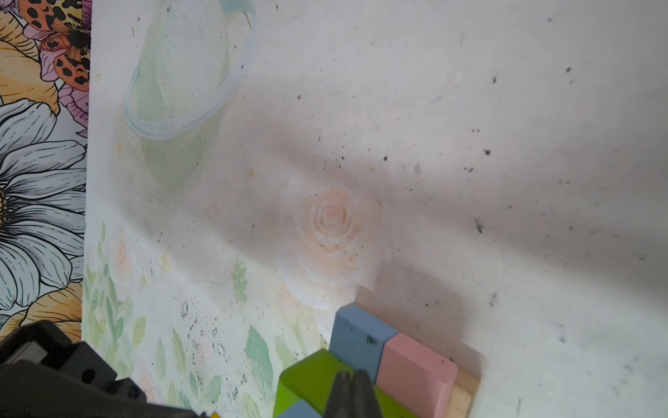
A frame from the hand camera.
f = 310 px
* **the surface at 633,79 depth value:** 4 inches
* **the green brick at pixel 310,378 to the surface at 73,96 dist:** 25 inches
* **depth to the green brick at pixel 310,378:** 5 inches
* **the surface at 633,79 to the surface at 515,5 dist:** 2 inches
